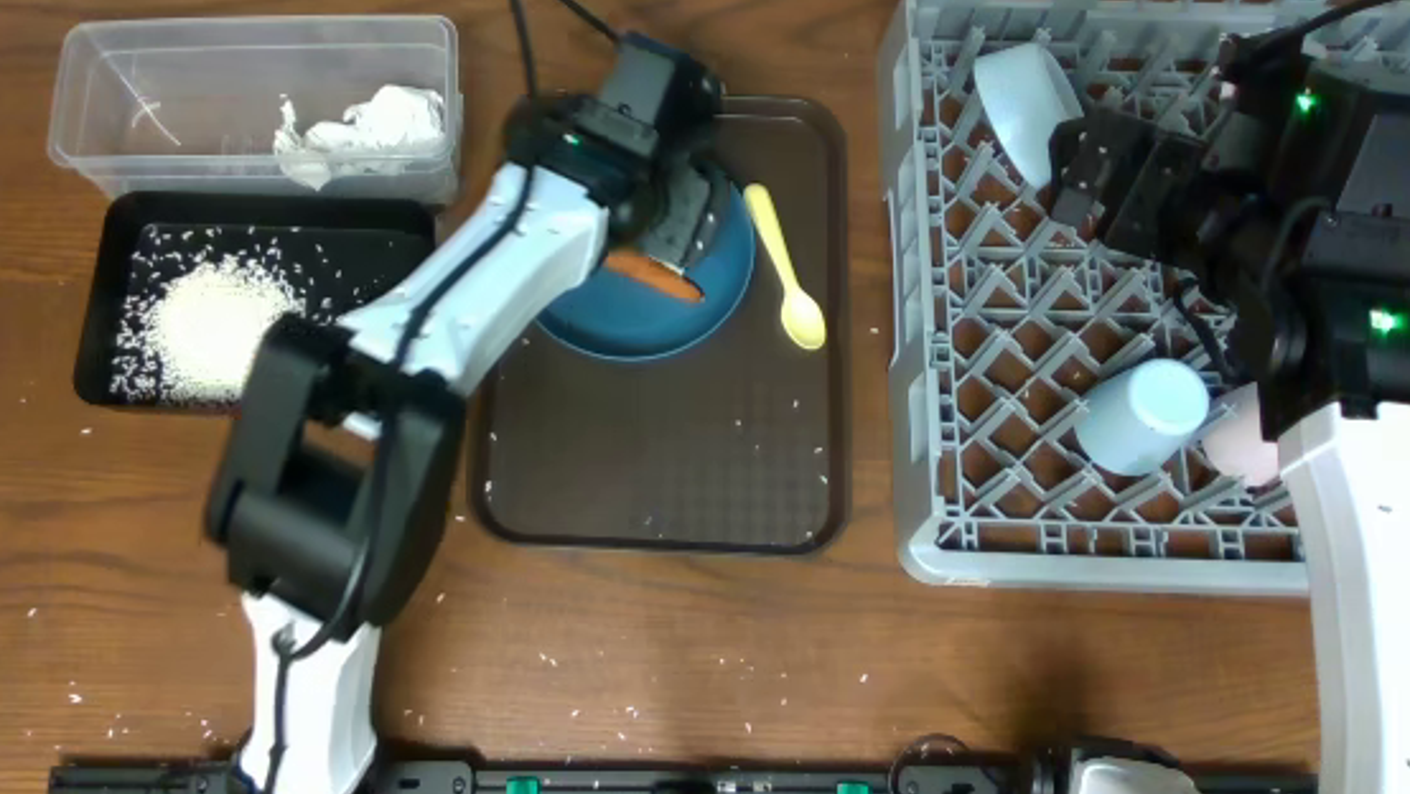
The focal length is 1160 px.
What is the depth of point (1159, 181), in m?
0.611
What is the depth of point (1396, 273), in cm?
50.3
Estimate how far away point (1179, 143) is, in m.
0.601
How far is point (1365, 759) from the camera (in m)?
0.416
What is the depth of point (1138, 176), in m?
0.609
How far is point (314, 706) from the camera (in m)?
0.591
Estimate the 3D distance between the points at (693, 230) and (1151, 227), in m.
0.303
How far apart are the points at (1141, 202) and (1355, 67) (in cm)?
11.6
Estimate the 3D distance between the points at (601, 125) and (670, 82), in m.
0.048
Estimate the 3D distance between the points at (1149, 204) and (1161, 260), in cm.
3.7
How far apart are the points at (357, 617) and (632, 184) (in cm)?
28.0
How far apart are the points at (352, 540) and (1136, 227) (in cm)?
43.8
